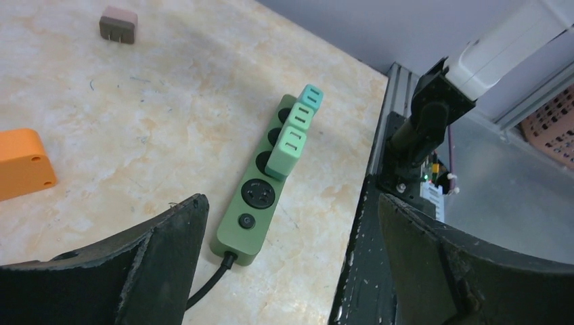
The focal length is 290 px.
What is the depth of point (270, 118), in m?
0.43
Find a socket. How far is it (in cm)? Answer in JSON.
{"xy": [239, 240], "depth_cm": 27.2}
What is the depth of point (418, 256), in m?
0.10
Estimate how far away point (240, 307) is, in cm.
26.5
